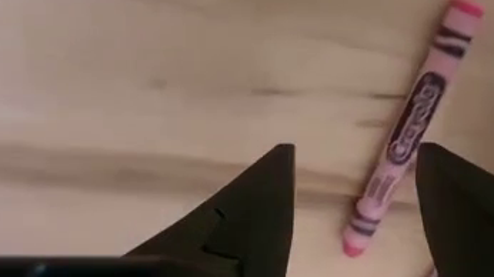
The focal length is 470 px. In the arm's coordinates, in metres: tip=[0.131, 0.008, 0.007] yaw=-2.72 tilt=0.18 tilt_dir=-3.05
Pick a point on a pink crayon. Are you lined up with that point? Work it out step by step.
Pink crayon: pixel (413, 123)
Going straight down, the gripper lands at: (342, 117)
Offset right in the image ≈ 0.020 m
Offset up in the image ≈ -0.002 m
Image right, in the arm's axes = (cos(yaw), sin(yaw)) = (cos(-2.72), sin(-2.72)) = (-0.912, -0.409)
Image up, in the arm's axes = (-sin(yaw), cos(yaw)) = (0.409, -0.912)
Move = offset right × image right + offset up × image up = 0.020 × (-0.912, -0.409) + (-0.002) × (0.409, -0.912) = (-0.019, -0.006) m
Goal = tip + move = (0.131, 0.008) + (-0.019, -0.006) = (0.112, 0.002) m
Length of the move = √((-0.019)² + (-0.006)²) = 0.01992 m
Lined up (within 0.02 m)? 0.01992 < 0.02, so yes
